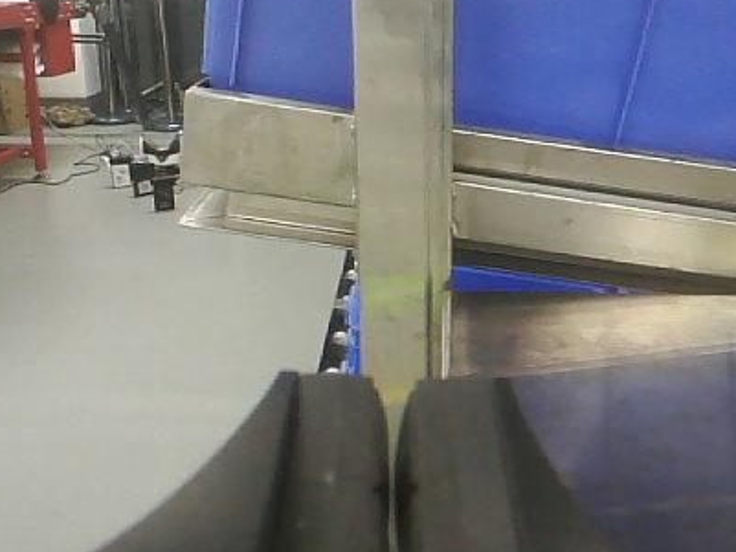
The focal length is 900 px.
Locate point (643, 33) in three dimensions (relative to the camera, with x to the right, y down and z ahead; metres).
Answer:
(0.199, -0.175, 0.648)

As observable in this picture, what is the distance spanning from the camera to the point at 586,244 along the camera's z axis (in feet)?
2.04

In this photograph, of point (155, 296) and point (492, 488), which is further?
point (155, 296)

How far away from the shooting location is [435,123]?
58.6cm

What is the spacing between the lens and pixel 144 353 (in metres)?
2.24

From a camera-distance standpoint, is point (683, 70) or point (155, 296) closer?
point (683, 70)

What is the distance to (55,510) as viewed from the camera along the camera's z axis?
161.5cm

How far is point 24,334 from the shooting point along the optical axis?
2.35 m

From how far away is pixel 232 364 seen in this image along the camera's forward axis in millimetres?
2192

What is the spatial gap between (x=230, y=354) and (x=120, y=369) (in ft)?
0.86

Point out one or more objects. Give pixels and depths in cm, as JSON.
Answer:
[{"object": "blue bins", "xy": [536, 30], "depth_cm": 65.1}]

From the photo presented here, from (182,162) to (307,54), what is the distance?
0.13m

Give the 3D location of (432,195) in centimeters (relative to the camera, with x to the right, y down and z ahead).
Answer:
(4.3, -5.3, 59.4)

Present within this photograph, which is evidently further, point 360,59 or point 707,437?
point 360,59

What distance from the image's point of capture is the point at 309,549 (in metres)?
0.09

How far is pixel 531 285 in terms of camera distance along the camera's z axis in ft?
2.05

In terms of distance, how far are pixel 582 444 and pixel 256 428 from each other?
1.104ft

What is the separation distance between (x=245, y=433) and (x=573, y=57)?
1.982 ft
